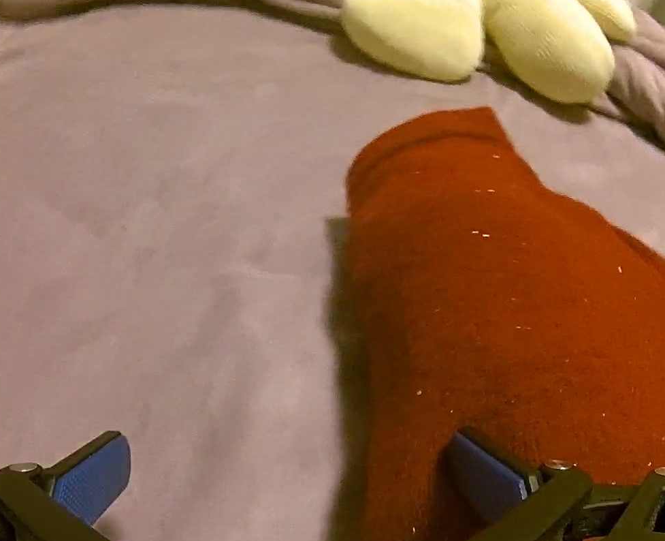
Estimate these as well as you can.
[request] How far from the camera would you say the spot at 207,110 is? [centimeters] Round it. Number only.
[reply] 38
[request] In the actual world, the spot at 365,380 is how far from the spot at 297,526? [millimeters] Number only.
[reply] 81
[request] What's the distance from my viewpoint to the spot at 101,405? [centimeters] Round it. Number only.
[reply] 20
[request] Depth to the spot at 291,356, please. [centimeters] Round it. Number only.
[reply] 24
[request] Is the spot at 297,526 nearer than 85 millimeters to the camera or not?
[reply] Nope.
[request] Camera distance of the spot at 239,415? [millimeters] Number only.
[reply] 214
